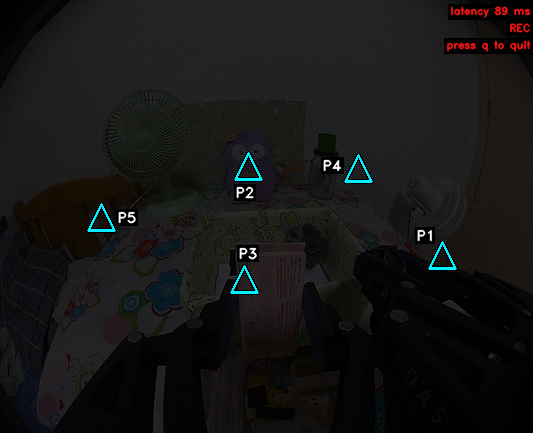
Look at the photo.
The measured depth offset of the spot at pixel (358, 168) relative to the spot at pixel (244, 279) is 0.584 m.
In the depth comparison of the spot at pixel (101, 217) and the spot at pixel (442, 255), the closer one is the spot at pixel (101, 217).
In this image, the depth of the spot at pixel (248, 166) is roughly 0.522 m.
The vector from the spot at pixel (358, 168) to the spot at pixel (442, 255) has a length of 0.987 m.
